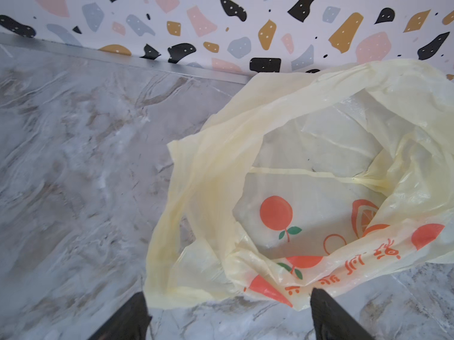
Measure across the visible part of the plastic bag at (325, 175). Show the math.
Real size ≈ 21.0 cm
Edge pixels: (315, 73), (338, 295)
Size in the image = √((338 − 315)² + (295 − 73)²) = 223 px
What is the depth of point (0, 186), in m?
0.229
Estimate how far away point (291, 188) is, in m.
0.286
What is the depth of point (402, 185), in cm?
25.6
